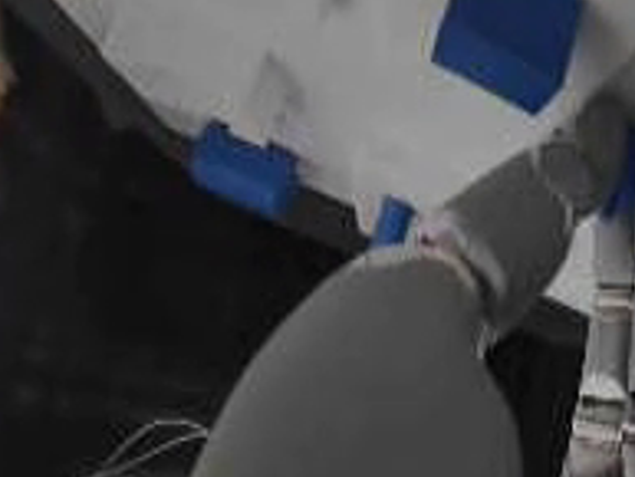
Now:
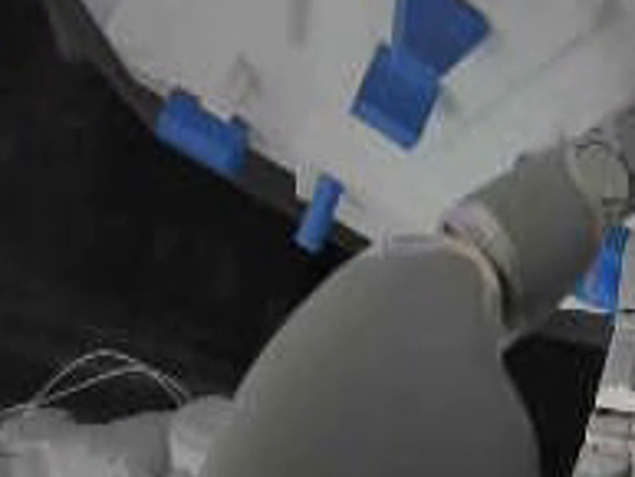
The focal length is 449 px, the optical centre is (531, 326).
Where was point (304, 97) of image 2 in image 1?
[356, 99]
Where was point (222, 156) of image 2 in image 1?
[268, 195]
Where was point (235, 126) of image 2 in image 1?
[277, 156]
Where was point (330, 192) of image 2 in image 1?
[398, 220]
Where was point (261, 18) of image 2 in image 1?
out of view
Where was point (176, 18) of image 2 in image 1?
[177, 19]
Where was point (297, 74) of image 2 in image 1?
[343, 65]
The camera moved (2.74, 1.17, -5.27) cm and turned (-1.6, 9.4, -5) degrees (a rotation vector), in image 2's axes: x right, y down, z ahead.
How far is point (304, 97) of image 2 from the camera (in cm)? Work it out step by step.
Same point in image 1: (356, 99)
Lens distortion: too large to triangulate
Depth: about 18.3 cm
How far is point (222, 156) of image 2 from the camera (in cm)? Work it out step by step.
Same point in image 1: (268, 195)
Lens distortion: too large to triangulate
Depth: about 24.6 cm
